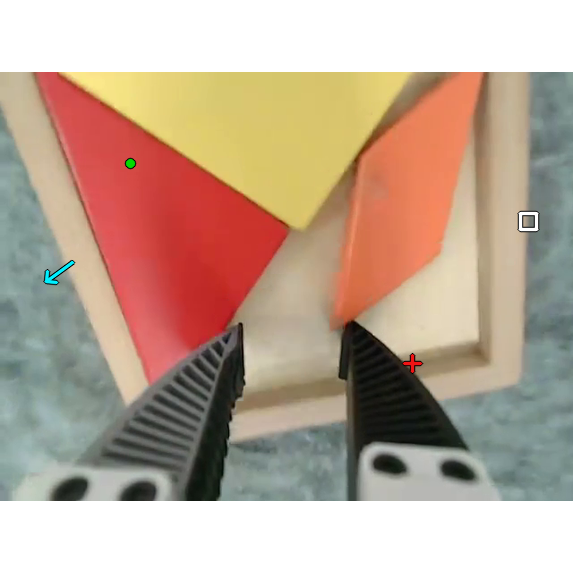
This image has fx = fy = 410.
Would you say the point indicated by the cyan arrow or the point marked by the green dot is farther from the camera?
The point indicated by the cyan arrow is further away.
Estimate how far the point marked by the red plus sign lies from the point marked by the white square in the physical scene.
I get 5.2 centimeters.
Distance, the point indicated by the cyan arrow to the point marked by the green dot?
Estimated: 4.9 centimeters.
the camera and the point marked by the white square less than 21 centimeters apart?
Yes
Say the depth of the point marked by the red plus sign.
About 12.8 centimeters.
